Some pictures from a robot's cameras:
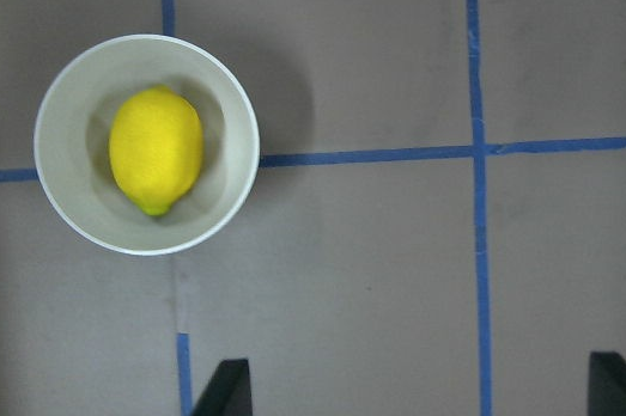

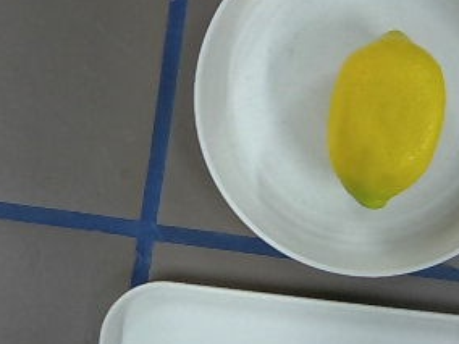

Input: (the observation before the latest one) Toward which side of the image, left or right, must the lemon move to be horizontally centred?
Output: Right.
